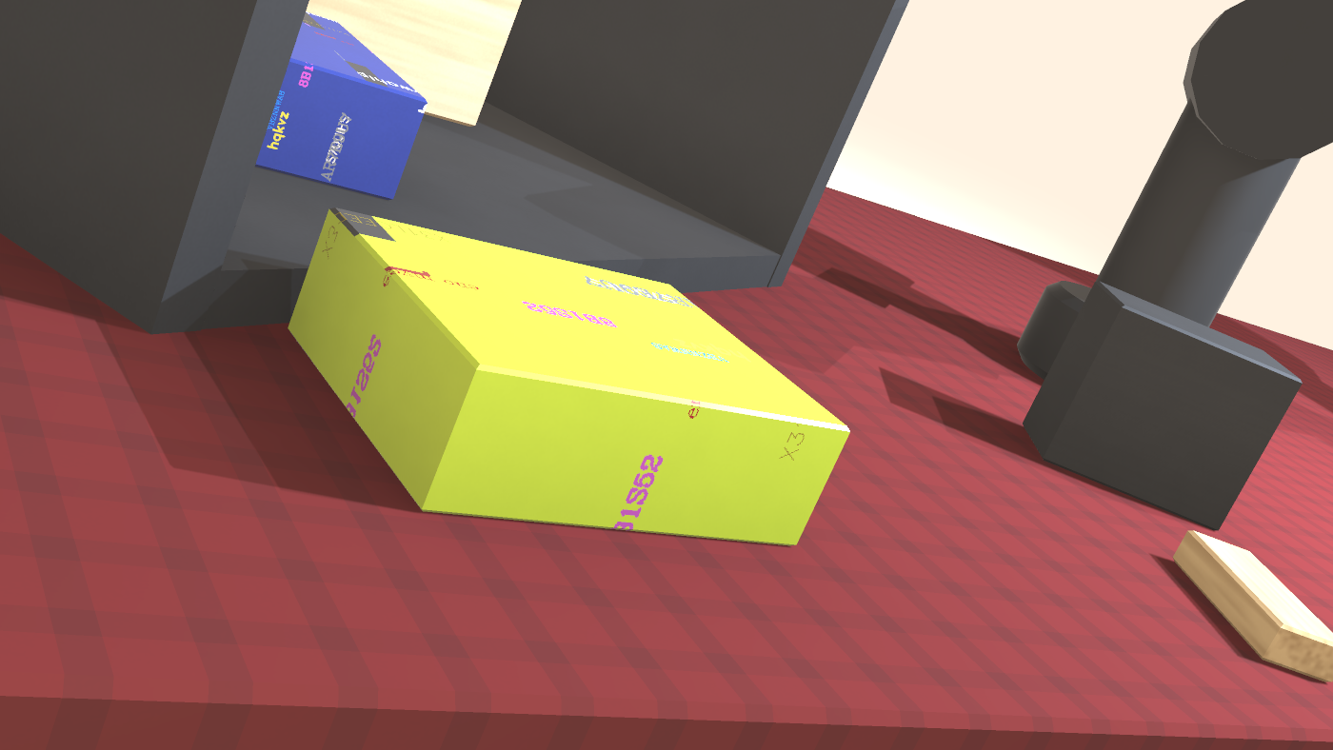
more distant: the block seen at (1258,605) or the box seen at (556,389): block
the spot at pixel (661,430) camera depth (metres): 0.27
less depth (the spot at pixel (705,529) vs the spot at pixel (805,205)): spot at pixel (705,529)
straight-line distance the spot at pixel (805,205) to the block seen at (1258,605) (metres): 0.22
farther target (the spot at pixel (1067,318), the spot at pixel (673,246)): spot at pixel (1067,318)
